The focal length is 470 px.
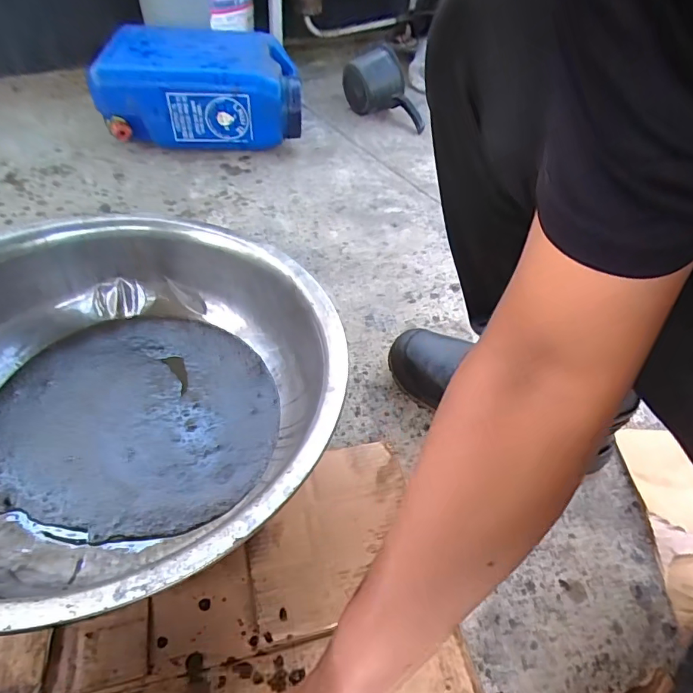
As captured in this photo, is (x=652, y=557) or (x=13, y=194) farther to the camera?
(x=13, y=194)

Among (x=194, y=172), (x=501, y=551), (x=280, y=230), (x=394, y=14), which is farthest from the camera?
(x=394, y=14)

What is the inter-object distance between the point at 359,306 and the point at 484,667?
505mm

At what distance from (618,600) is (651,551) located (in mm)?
76

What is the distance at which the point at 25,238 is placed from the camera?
0.601m

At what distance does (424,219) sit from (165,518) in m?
0.721

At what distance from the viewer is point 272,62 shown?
982mm

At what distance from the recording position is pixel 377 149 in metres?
1.132

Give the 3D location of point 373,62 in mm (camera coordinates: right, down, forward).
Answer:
(68, -709, 1184)

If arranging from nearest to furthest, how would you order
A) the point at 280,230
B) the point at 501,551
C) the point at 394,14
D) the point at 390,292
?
the point at 501,551 → the point at 390,292 → the point at 280,230 → the point at 394,14

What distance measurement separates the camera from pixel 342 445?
601mm

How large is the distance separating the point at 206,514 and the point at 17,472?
0.705ft

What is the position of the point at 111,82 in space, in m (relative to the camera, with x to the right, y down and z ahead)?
(-0.462, -0.519, 0.933)

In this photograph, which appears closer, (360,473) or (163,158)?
(360,473)

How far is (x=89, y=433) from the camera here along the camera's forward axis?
0.565 meters

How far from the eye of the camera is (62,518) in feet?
1.633

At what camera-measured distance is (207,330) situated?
694mm

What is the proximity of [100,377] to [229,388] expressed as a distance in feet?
0.550

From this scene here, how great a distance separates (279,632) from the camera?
17.79 inches

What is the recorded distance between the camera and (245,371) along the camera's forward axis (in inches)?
25.55

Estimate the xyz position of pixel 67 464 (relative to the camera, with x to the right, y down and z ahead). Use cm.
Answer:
(-31.7, 13.3, 53.8)

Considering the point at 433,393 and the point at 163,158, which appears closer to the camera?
the point at 433,393

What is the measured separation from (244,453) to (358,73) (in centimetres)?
98.7
